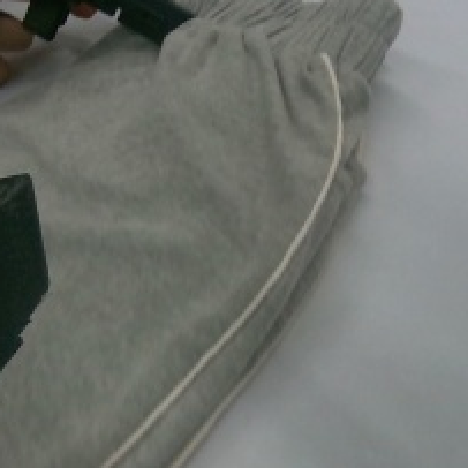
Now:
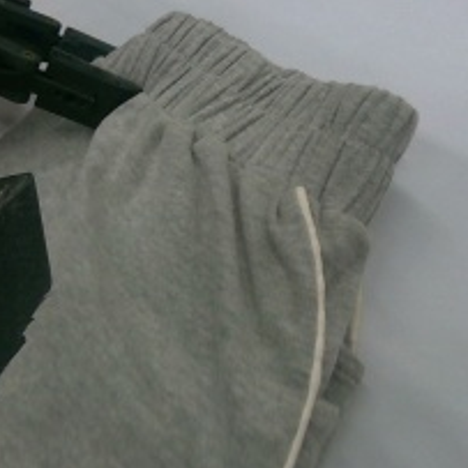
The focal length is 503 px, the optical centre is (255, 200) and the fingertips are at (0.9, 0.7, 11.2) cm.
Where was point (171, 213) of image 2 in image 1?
[228, 76]
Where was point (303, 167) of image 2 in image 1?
[323, 46]
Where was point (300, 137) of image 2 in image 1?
[321, 30]
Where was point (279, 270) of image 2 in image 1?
[310, 101]
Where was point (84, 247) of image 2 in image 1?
[164, 106]
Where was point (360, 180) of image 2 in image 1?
[364, 50]
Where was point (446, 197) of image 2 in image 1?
[422, 88]
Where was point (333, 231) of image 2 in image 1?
[346, 81]
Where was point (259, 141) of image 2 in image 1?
[291, 36]
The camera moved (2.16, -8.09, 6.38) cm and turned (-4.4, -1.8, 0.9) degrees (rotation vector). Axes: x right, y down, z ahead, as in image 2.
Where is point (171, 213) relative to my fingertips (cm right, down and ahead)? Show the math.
Match in image 1: (228, 76)
Lens distortion: small
Corrected for the turn = (228, 76) rotated by (4.4, 1.8, -0.9) degrees = (241, 35)
Parallax in y = 35 - 213 = -178 px
Pixels from centre = 35 - 200 = -165 px
Depth = (focal length × move down - pixels from centre × move ahead) / parallax = (503 × (-8.09) - (-165) × 6.38) / (-178) = (-4069.27 - (-1052.7)) / (-178) = -3016.57 / (-178) = 16.9 cm
Right of the camera = (x - centre x) × depth / focal length = (171 - 255) × 16.9 / 503 = -2.8 cm
Down from the camera = (y - centre y) × depth / focal length = (213 - 200) × 16.9 / 503 = 0.4 cm
From the fingertips = (right, down, depth) - fingertips = (-2.8, 0.4, 16.9) - (0.9, 0.7, 11.2) = (-3.7, -0.3, 5.7) cm
Between the fingers? no
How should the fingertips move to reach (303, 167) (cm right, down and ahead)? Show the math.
Match in image 1: (323, 46)
Lens distortion: small
Corrected for the turn = (323, 46) rotated by (4.4, 1.8, -0.9) degrees = (338, 1)
Parallax in y = 1 - 167 = -166 px
Pixels from centre = 1 - 200 = -199 px
Depth = (focal length × move down - pixels from centre × move ahead) / parallax = (503 × (-8.09) - (-199) × 6.38) / (-166) = (-4069.27 - (-1269.62)) / (-166) = -2799.65 / (-166) = 16.9 cm
Right of the camera = (x - centre x) × depth / focal length = (303 - 255) × 16.9 / 503 = 1.6 cm
Down from the camera = (y - centre y) × depth / focal length = (167 - 200) × 16.9 / 503 = -1.1 cm
From the fingertips = (right, down, depth) - fingertips = (1.6, -1.1, 16.9) - (0.9, 0.7, 11.2) = (0.7, -1.8, 5.7) cm
Between the fingers? no
